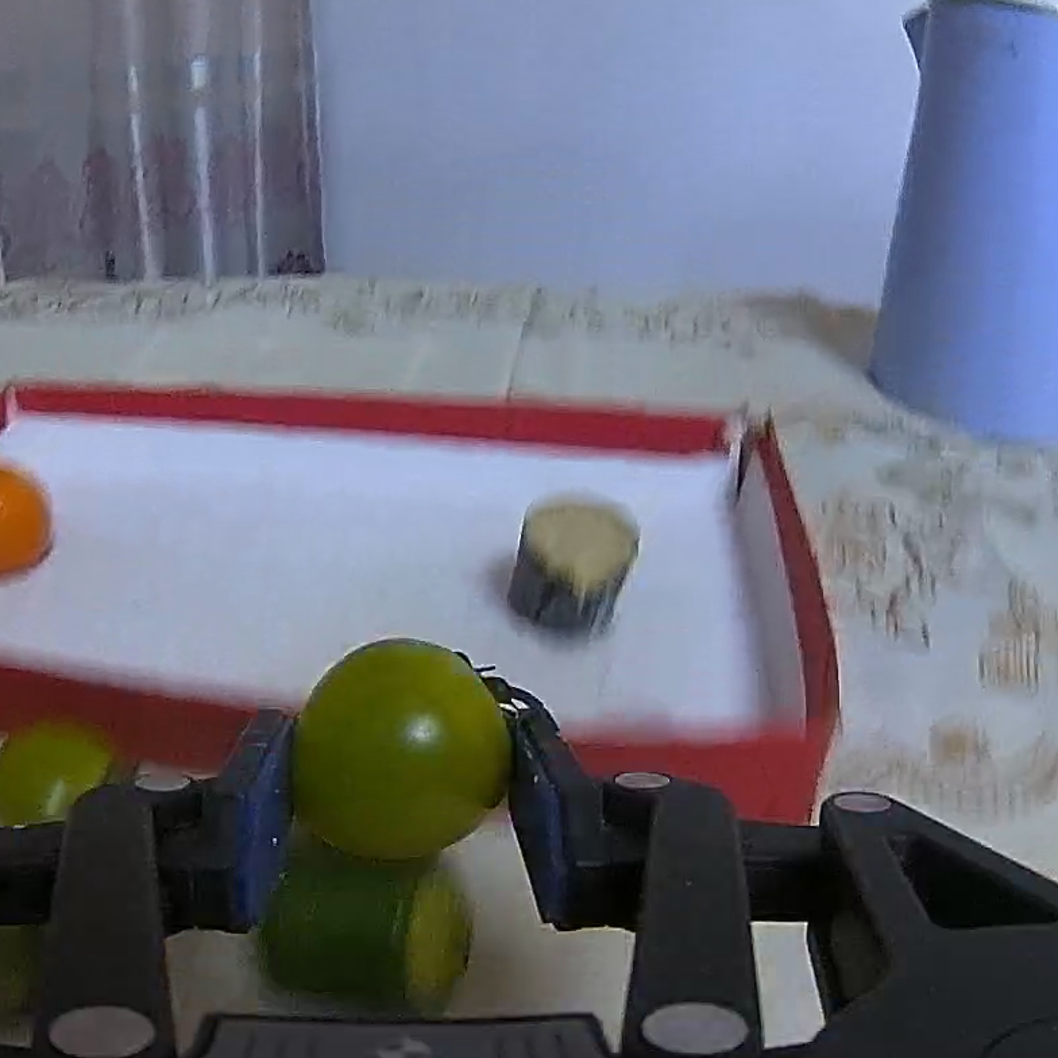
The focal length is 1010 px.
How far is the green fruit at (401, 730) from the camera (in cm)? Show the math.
Real span ≈ 3.0 cm
Edges: (401, 640), (401, 858)
Span in the image = 858 - 640 = 218 px
Distance from the camera = focal length * real span / span in the image = 1010 * 3.0 / 218 = 13.9 cm
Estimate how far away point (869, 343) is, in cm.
57.6
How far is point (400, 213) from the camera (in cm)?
135.5
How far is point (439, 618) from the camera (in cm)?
31.2
